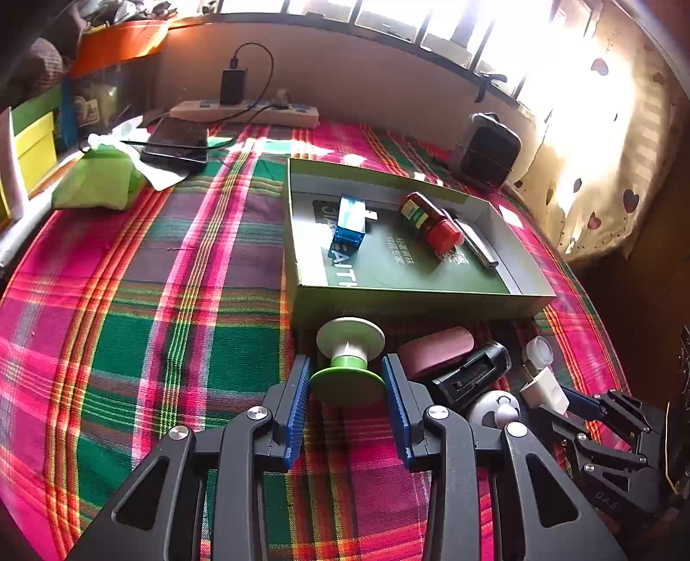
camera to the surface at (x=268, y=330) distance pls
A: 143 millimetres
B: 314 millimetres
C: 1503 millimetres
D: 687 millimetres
A
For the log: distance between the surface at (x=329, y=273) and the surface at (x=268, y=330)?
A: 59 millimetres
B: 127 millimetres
A
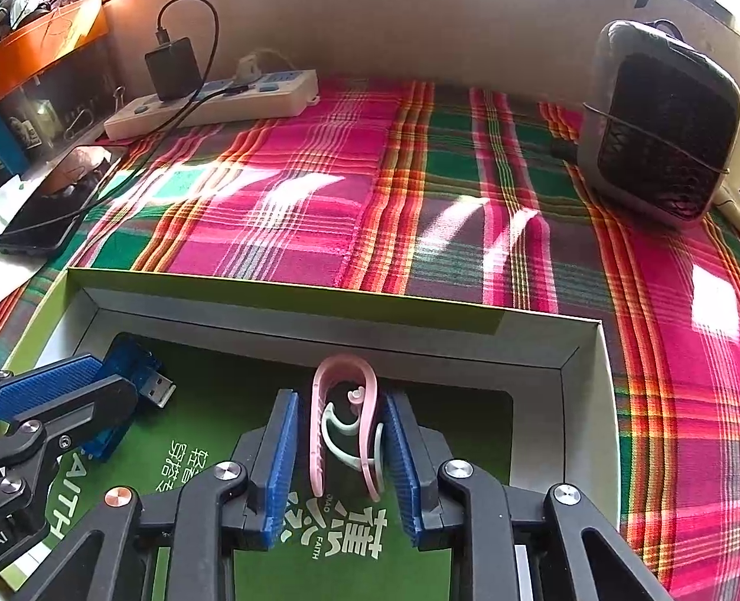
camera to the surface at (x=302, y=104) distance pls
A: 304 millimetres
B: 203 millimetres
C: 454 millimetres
A
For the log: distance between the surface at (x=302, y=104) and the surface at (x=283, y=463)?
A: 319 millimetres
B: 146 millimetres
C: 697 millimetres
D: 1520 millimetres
A
